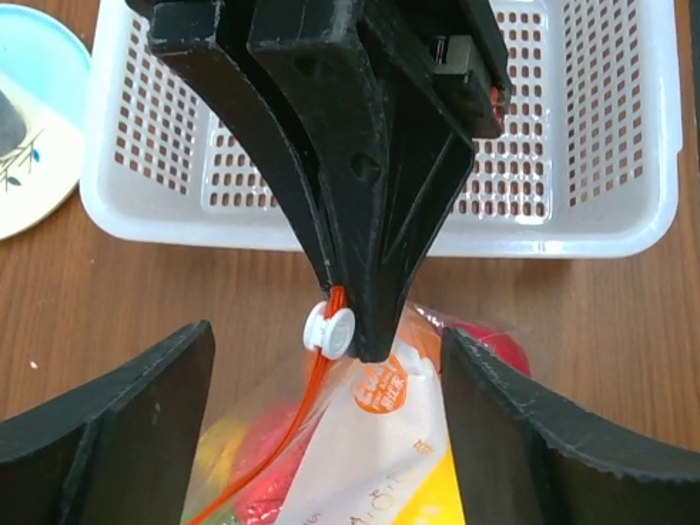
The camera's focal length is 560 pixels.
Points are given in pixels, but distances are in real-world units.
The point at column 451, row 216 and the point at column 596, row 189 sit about 4 inches from each other.
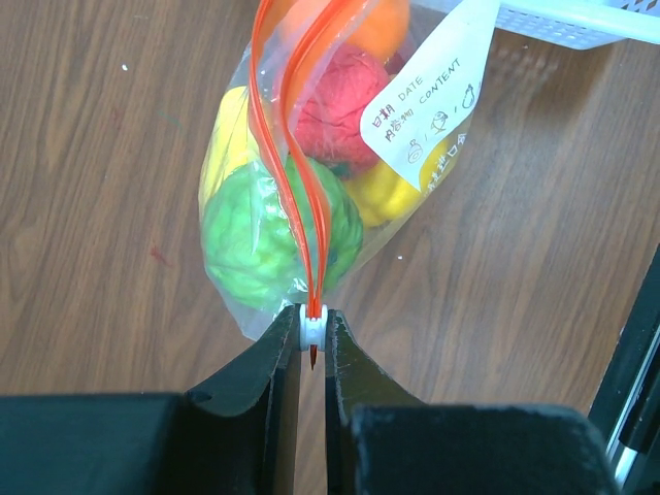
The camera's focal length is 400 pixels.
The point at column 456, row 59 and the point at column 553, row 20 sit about 4 inches from each other.
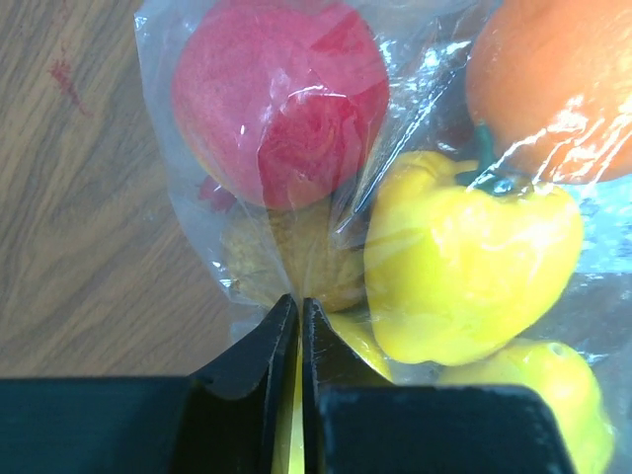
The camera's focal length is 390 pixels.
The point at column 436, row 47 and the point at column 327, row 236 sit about 3 inches from each other.
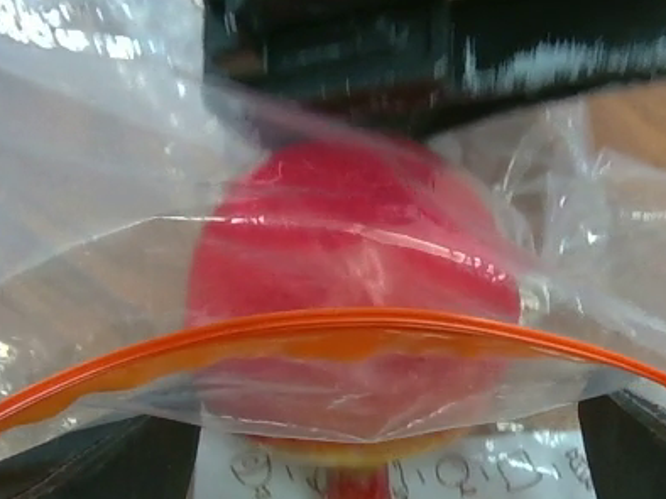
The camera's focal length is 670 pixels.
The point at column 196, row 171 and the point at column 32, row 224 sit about 2 inches from each other.
